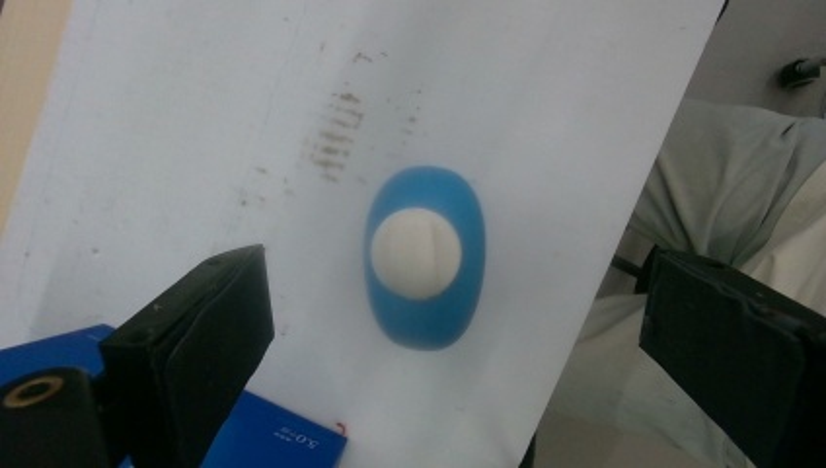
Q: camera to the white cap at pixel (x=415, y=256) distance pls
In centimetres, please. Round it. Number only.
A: 15
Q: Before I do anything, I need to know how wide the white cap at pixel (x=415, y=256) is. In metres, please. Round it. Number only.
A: 0.03
